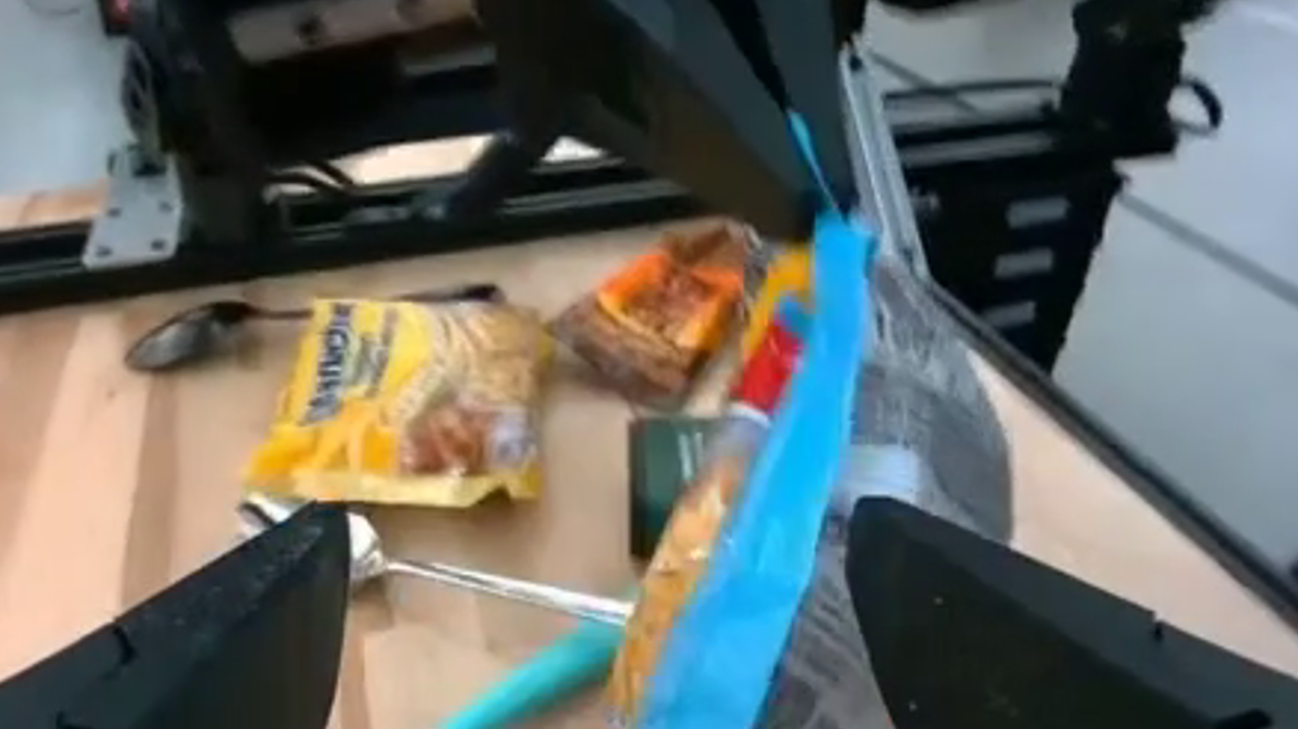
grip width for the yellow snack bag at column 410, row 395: 0.109m
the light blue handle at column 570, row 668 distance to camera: 0.316m
